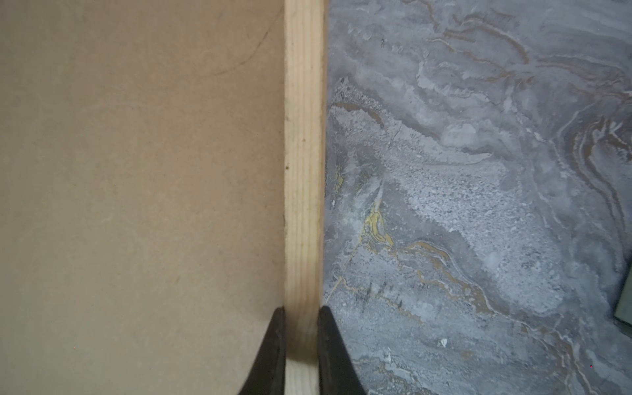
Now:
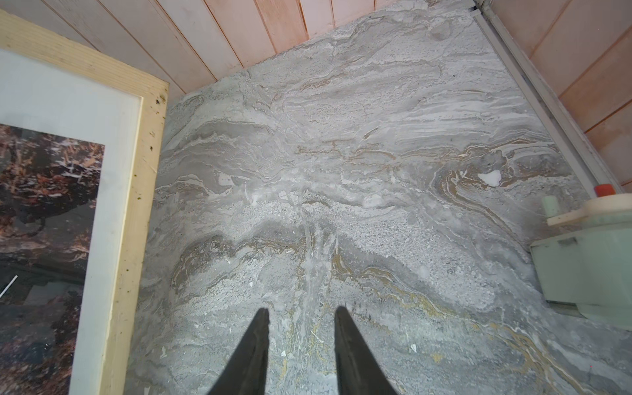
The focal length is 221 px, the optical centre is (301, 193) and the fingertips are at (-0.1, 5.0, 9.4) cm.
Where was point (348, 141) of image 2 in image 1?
out of view
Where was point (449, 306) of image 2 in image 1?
[504, 305]
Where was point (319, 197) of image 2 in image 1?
[367, 102]
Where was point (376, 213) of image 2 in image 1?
[459, 159]
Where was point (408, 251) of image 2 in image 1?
[484, 229]
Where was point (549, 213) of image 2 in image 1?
out of view
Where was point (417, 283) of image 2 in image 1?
[478, 273]
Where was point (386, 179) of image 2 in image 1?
[496, 101]
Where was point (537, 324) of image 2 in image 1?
[587, 334]
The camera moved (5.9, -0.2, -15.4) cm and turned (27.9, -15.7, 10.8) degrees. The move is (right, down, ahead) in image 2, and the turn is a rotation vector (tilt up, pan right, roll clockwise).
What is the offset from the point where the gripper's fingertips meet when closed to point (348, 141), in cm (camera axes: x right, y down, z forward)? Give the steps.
Match in image 1: out of view, so can't triangulate
Depth by eye ~ 31.8 cm
Right of the camera ~ 6.8 cm
Down from the camera ~ -7.1 cm
Offset = (right, down, depth) - fingertips = (6.8, -7.1, 31.8) - (-0.1, 5.0, 9.4) = (6.9, -12.1, 22.4) cm
Between the fingers? no
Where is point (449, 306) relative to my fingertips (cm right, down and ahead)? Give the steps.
Match in image 1: (504, 305)
Lens distortion: small
Without the rotation = (504, 305) rotated by (-27.9, 15.7, -10.8) degrees = (969, 547)
Shift in x = 969 - 449 = 520 px
Pixels from centre = 969 - 301 = 668 px
Depth = (focal length * move right - pixels from centre * move ahead) / shift = (221 * 5.9 - 668 * (-15.4)) / 520 = (1303.9 - (-10287.2)) / 520 = 11591.1 / 520 = 22.3 cm
Right of the camera ~ 15.0 cm
Down from the camera ~ 10.7 cm
Offset = (right, down, depth) - fingertips = (15.0, 10.7, 22.3) - (-0.1, 5.0, 9.4) = (15.1, 5.7, 12.9) cm
Between the fingers? no
